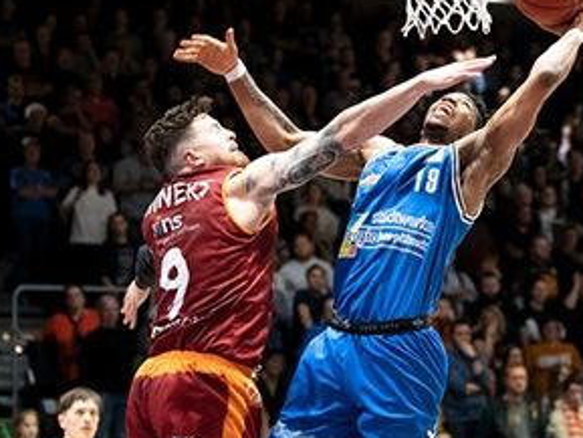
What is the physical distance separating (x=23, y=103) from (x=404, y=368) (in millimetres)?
12103

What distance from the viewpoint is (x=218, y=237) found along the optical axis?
697 centimetres

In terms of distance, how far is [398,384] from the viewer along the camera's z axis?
7.01 meters

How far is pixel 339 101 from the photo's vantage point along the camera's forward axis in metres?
20.1

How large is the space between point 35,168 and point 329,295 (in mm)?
2859

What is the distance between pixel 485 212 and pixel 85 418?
9757 mm

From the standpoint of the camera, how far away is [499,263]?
19.6 m

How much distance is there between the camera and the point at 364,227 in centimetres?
720

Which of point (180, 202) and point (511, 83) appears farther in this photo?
point (511, 83)

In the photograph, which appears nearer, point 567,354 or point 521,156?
point 567,354

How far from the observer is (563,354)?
17.5 metres

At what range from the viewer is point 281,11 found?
2131 centimetres

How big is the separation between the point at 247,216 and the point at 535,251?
485 inches

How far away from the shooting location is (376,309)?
709cm

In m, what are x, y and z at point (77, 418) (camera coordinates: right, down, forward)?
(-1.09, 1.02, 10.53)

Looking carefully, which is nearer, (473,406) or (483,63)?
(483,63)

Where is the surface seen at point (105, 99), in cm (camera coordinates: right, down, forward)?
(-169, -109, 1891)

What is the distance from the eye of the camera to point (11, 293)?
59.6ft

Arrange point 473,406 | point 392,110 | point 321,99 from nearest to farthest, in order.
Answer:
point 392,110
point 473,406
point 321,99

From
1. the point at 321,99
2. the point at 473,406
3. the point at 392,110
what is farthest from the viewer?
the point at 321,99

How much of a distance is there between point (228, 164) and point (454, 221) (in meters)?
0.82

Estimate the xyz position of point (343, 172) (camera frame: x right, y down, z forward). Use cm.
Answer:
(20, -18, 787)

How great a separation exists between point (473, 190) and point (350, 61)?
13.7m
